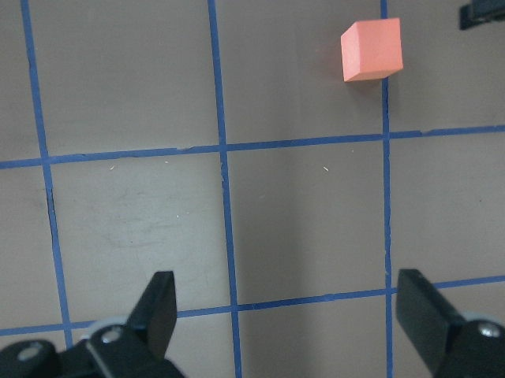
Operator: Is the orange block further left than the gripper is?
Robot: no
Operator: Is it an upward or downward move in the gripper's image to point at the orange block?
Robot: up
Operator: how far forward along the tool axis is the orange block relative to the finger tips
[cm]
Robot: about 34.9 centimeters
